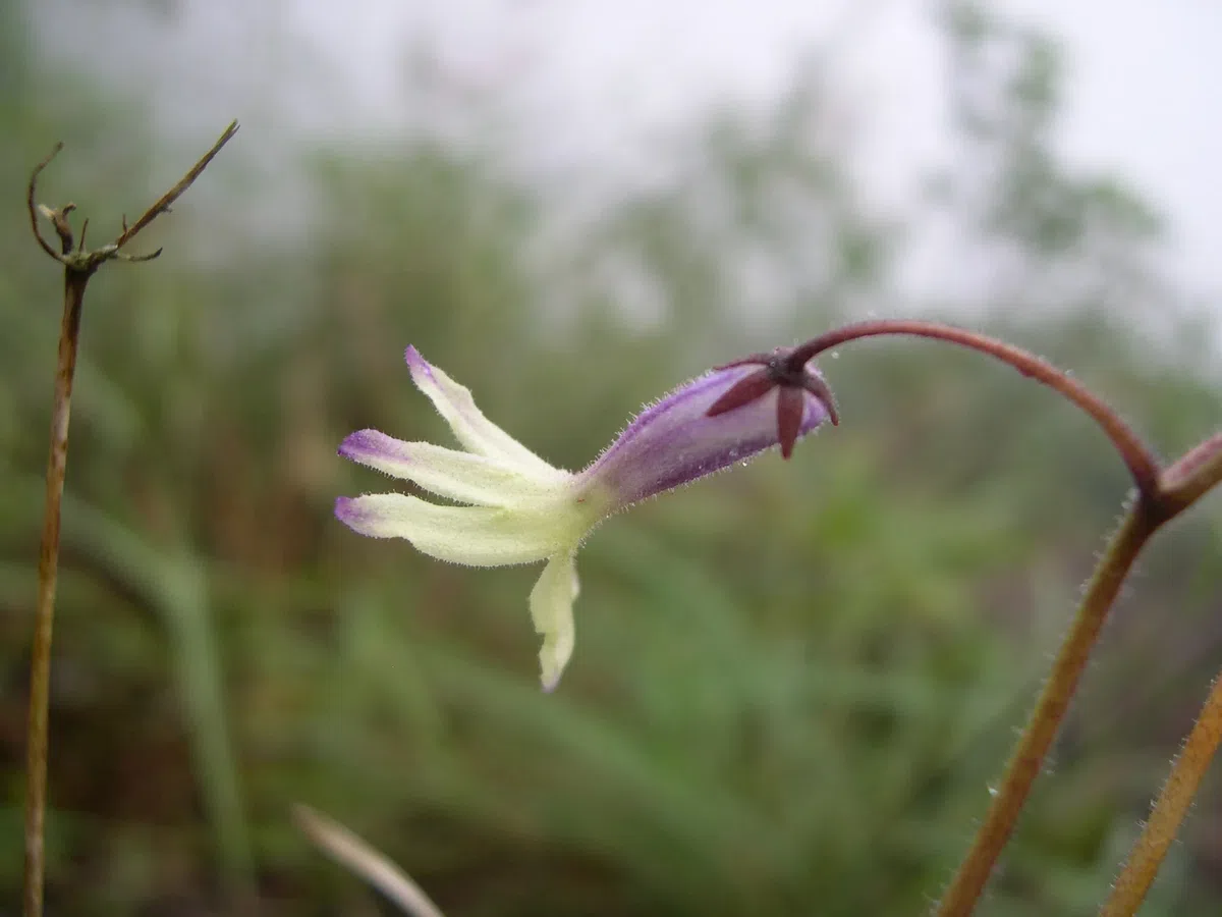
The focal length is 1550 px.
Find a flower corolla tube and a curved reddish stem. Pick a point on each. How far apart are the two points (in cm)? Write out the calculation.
Flower corolla tube: at (558, 497), depth: about 6.5 cm
Curved reddish stem: at (1024, 367), depth: about 5.7 cm
Difference in the image plane: about 1.8 cm
Depth difference = 6.5 - 5.7 = 0.8 cm
Distance = sqrt(difference in the image plane^2 + depth difference^2) = sqrt(1.8^2 + 0.8^2) = 2.0 cm
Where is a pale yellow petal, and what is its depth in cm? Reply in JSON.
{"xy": [454, 472], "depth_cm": 6.5}
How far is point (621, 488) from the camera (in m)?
0.066
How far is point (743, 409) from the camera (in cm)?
6.3
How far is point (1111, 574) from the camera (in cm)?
5.6
